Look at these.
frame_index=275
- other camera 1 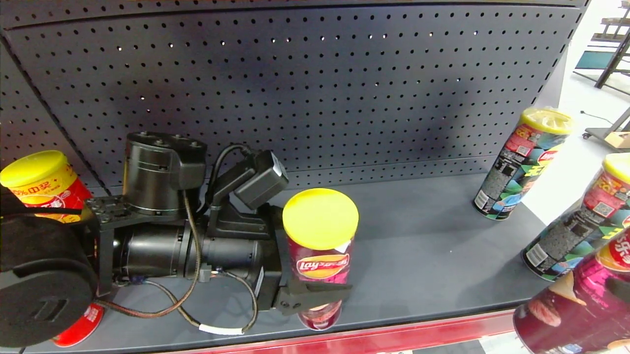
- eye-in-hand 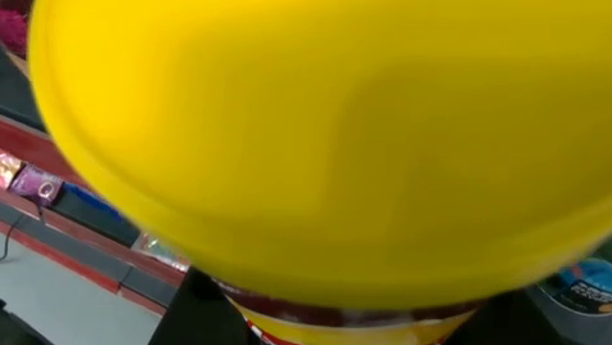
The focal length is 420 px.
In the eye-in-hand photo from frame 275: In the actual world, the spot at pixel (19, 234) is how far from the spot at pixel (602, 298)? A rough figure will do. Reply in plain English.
The vector from the spot at pixel (19, 234) to the spot at pixel (602, 298) has a length of 145 centimeters.
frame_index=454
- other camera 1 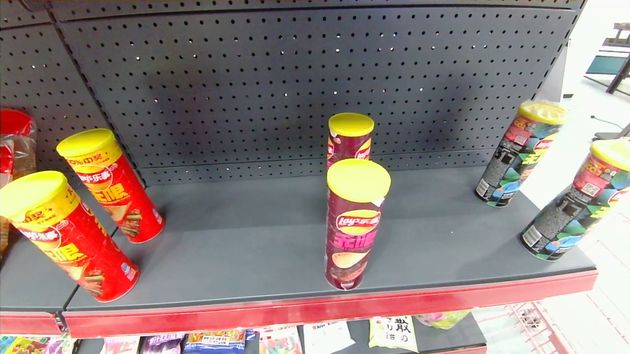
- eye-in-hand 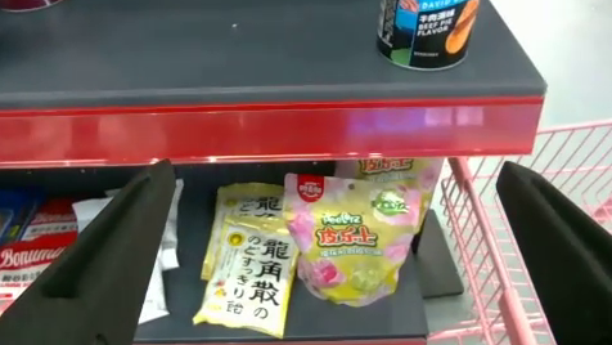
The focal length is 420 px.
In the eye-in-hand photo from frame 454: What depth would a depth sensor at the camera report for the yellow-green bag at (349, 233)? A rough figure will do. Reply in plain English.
The yellow-green bag at (349, 233) lies at roughly 55 centimeters from the camera.
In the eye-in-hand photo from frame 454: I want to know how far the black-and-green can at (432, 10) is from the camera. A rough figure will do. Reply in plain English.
In camera coordinates, the black-and-green can at (432, 10) has a depth of 27 centimeters.
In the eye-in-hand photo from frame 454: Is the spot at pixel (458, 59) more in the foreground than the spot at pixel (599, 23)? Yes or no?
Yes.
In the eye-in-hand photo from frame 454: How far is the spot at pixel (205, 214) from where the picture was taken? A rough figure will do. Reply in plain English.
Seen from the camera, the spot at pixel (205, 214) lies at a depth of 74 centimeters.
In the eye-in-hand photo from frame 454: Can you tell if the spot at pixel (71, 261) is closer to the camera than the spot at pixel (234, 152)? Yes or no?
Yes.
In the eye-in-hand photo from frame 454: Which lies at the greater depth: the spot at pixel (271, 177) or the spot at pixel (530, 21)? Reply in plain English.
In terms of distance to the camera, between the spot at pixel (271, 177) and the spot at pixel (530, 21) the larger belongs to the spot at pixel (530, 21).
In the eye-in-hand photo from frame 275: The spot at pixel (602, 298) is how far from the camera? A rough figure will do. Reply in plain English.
The scene depth at the spot at pixel (602, 298) is 24 centimeters.
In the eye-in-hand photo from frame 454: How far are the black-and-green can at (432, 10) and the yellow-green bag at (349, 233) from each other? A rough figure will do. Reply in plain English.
The actual distance between the black-and-green can at (432, 10) and the yellow-green bag at (349, 233) is close to 33 centimeters.
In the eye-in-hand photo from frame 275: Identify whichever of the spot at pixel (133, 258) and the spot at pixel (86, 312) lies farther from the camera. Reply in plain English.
As for the spot at pixel (133, 258) and the spot at pixel (86, 312), the farther away is the spot at pixel (86, 312).
